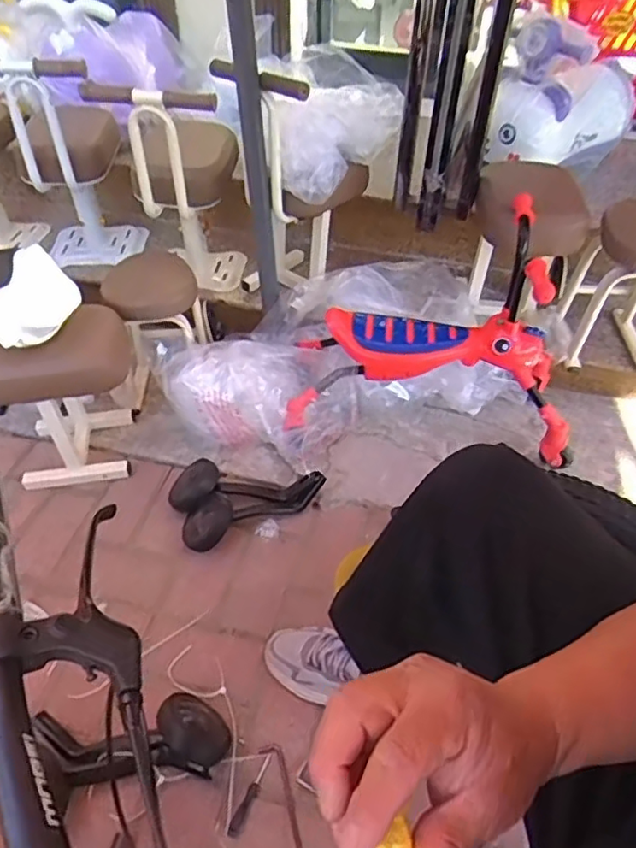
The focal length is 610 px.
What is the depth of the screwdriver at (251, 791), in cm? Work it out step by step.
Edges: (268, 754), (231, 837)
Real span across the line of sight ≈ 12.2 cm
Span in the image = sqrt((268 - 231)^2 + (837 - 754)^2) = 91 px
Depth = focal length * real span / span in the image = 610 * 12.2 / 91 = 81.8 cm
